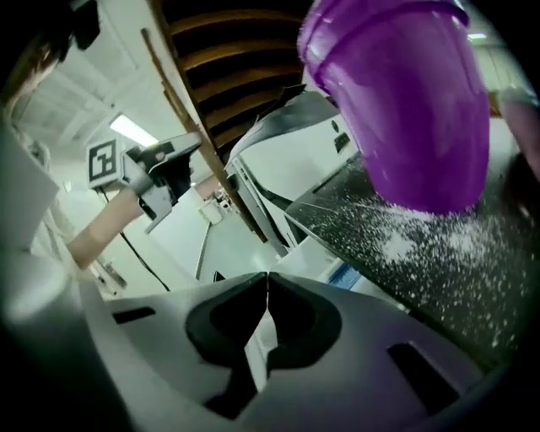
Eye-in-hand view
Is it more than 1.9 ft from the camera to the point at (153, 234)?
=> Yes
Compute the depth of the point at (218, 245) in camera coordinates. Report lengths in feet. A rough figure will do. Number only.
=> 8
Which one's further back, the point at (233, 193) or the point at (212, 255)?
=> point at (212, 255)
Given the point at (153, 249) and the point at (364, 123), return the one closer to the camera.
=> point at (364, 123)
Tell me if the point at (336, 250) is nearer to the camera than 0.52 ft.
=> Yes
